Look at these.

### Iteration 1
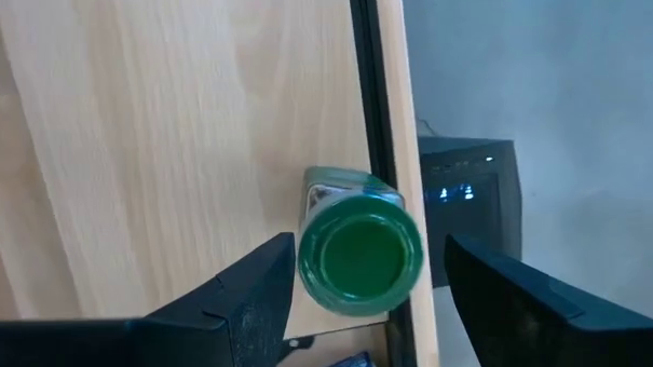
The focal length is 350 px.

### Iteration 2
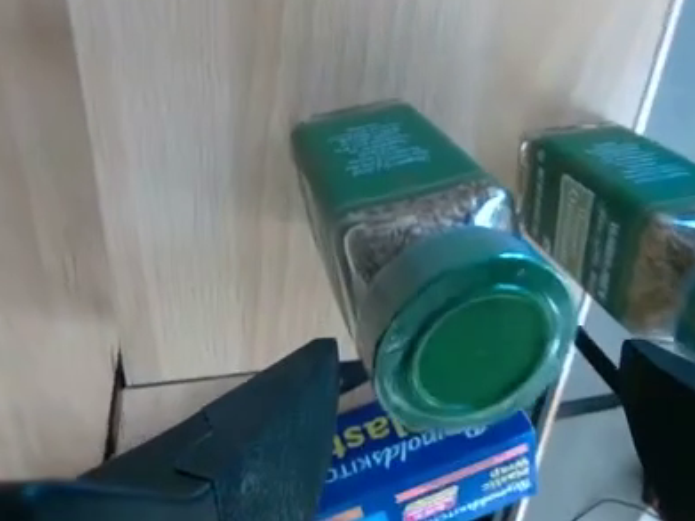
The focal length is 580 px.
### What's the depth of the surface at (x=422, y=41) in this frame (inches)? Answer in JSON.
{"estimate_in": 7.3}

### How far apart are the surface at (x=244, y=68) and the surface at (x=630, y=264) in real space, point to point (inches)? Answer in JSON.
{"estimate_in": 5.0}

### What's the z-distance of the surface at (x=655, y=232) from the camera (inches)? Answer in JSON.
{"estimate_in": 5.7}

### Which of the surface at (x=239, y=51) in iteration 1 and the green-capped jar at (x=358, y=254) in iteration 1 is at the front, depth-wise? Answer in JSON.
{"estimate": "green-capped jar at (x=358, y=254) in iteration 1"}

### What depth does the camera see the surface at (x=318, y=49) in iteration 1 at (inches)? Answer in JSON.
{"estimate_in": 8.2}

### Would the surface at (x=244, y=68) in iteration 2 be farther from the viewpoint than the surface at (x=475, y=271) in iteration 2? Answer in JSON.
{"estimate": true}

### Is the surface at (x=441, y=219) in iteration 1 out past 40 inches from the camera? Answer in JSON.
{"estimate": false}

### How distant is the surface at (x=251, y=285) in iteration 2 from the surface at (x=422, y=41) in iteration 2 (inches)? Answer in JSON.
{"estimate_in": 4.1}

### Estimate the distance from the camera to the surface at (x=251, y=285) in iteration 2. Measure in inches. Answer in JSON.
{"estimate_in": 8.5}

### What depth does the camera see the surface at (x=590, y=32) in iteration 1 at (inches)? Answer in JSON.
{"estimate_in": 39.4}

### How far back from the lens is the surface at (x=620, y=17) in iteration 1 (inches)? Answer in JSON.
{"estimate_in": 39.4}

